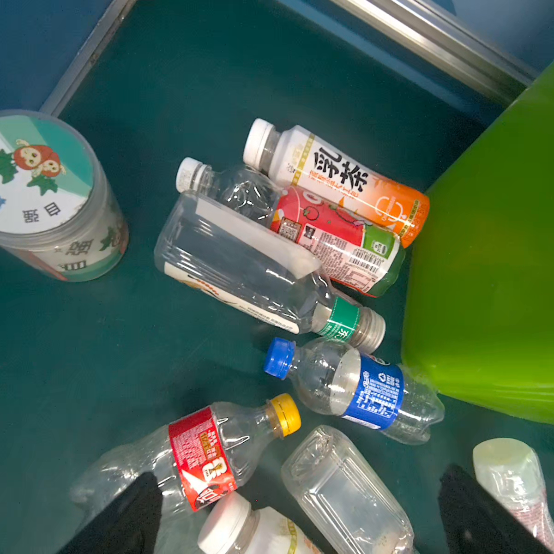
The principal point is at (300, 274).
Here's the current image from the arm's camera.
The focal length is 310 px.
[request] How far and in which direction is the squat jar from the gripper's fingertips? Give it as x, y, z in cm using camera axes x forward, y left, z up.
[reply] 9.4, 16.0, 11.3
